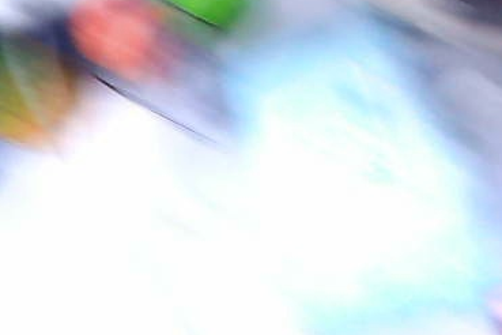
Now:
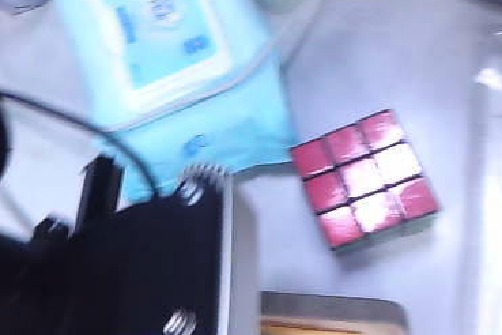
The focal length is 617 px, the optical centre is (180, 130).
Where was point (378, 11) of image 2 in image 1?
out of view
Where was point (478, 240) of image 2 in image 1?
out of view
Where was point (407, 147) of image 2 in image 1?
out of view
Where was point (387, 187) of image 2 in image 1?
out of view
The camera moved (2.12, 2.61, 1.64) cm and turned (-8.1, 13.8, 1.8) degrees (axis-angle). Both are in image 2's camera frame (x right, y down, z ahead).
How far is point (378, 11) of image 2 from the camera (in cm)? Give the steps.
In image 1: out of view, so can't triangulate
Depth ≈ 39.5 cm
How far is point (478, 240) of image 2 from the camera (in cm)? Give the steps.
In image 1: out of view, so can't triangulate
Depth ≈ 34.1 cm
